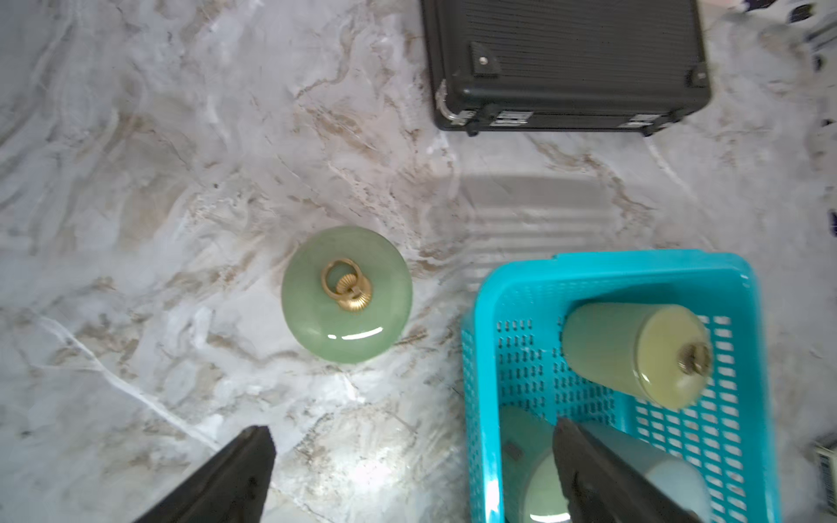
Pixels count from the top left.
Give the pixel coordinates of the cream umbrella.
not visible
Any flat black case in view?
yes
